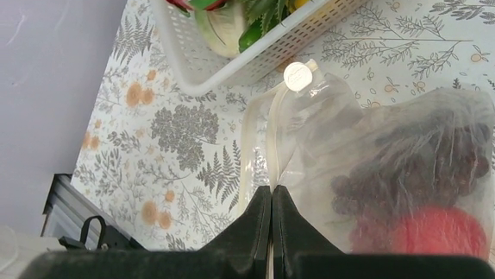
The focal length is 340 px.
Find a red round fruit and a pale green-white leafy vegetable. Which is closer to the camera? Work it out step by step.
Red round fruit: at (447, 231), depth ≈ 26.9 cm
Pale green-white leafy vegetable: at (221, 27), depth ≈ 41.4 cm
Comparison: 26.9 < 41.4
Answer: red round fruit
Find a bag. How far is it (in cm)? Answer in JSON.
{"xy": [391, 180], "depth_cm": 30.8}
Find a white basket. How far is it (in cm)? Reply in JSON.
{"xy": [200, 70], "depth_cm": 42.5}
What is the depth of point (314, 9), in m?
0.32
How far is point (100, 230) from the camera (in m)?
0.60
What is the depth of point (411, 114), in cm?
34.1
